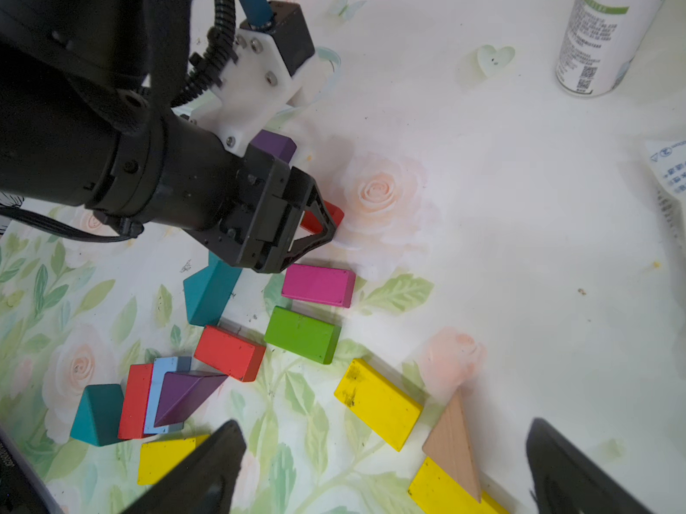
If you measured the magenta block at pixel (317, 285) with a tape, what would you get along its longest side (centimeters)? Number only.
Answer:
6.2
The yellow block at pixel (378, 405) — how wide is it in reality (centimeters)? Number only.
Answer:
3.2
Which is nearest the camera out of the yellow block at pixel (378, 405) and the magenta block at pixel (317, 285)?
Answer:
yellow block
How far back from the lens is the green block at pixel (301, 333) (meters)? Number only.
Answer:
0.236
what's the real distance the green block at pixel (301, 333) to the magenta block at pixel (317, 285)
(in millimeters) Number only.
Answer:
38
